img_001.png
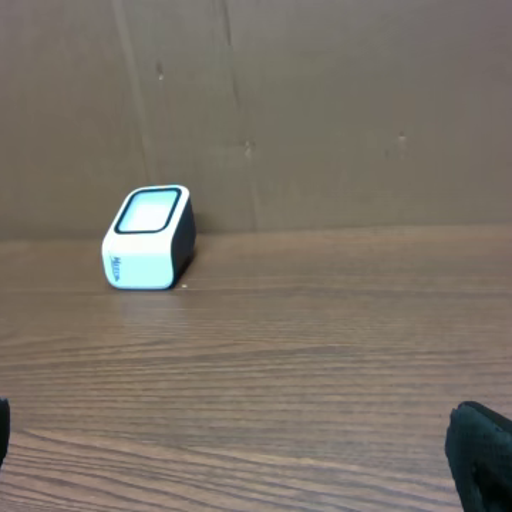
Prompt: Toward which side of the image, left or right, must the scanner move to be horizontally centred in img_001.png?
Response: Right

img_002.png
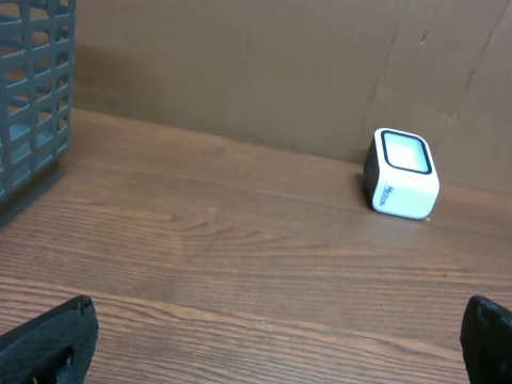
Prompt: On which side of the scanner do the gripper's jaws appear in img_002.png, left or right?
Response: Left

